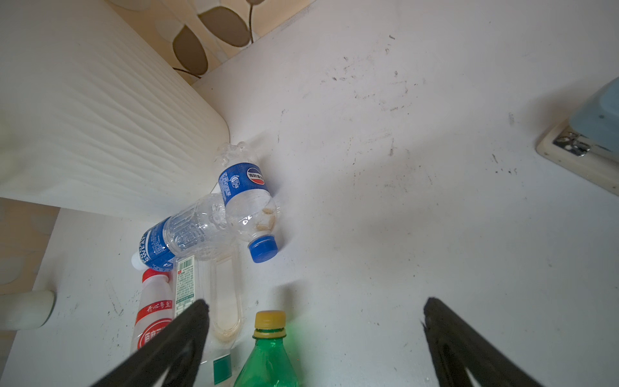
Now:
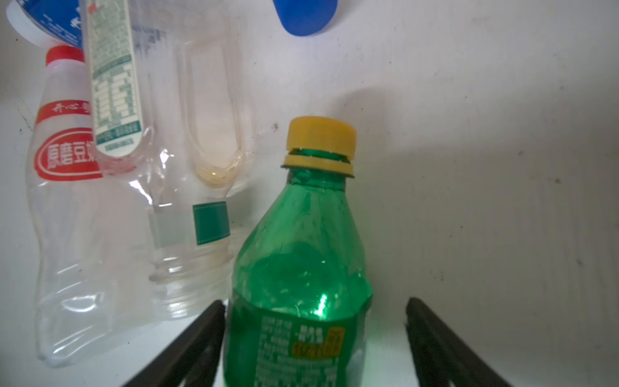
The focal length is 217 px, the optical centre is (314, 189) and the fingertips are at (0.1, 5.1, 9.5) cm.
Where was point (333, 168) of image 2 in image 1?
[276, 336]
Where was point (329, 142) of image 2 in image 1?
[272, 324]
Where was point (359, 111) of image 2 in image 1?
[295, 292]
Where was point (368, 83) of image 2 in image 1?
[297, 277]
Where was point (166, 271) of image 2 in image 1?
out of view
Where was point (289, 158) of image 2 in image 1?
[255, 333]
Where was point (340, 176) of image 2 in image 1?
[280, 338]
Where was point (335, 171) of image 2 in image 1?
[276, 336]
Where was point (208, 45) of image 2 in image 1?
[224, 259]
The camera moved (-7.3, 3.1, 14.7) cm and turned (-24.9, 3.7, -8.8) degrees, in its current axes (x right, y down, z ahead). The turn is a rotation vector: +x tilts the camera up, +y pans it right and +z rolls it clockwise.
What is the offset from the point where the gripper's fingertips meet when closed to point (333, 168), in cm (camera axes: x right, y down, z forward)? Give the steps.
Same point in image 1: (276, 336)
Lens distortion: small
With the camera's turn undone = (276, 336) rotated by (24.9, -3.7, 8.8) degrees = (256, 219)
Parallax in x = 256 − 333 = -77 px
Pixels from centre = 256 − 314 = -58 px
Depth = (focal length × move right − pixels from centre × move ahead) / parallax = (217 × (-7.3) − (-58) × 14.7) / (-77) = (-1584.1 − (-852.6)) / (-77) = -731.5 / (-77) = 9.5 cm
Right of the camera = (x − centre x) × depth / focal length = (333 − 314) × 9.5 / 217 = 0.8 cm
Down from the camera = (y − centre y) × depth / focal length = (168 − 189) × 9.5 / 217 = -0.9 cm
From the fingertips = (right, down, depth) − fingertips = (0.8, -0.9, 9.5) − (0.1, 5.1, 9.5) = (0.7, -6.0, 0.0) cm
Between the fingers? no
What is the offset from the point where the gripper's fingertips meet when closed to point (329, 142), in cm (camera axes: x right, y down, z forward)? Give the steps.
Same point in image 1: (272, 324)
Lens distortion: small
With the camera's turn undone = (272, 324) rotated by (24.9, -3.7, 8.8) degrees = (253, 209)
Parallax in x = 253 − 329 = -76 px
Pixels from centre = 253 − 314 = -61 px
Depth = (focal length × move right − pixels from centre × move ahead) / parallax = (217 × (-7.3) − (-61) × 14.7) / (-76) = (-1584.1 − (-896.7)) / (-76) = -687.4 / (-76) = 9.0 cm
Right of the camera = (x − centre x) × depth / focal length = (329 − 314) × 9.0 / 217 = 0.6 cm
Down from the camera = (y − centre y) × depth / focal length = (142 − 189) × 9.0 / 217 = -1.9 cm
From the fingertips = (right, down, depth) − fingertips = (0.6, -1.9, 9.0) − (0.1, 5.1, 9.5) = (0.5, -7.0, -0.5) cm
Between the fingers? no
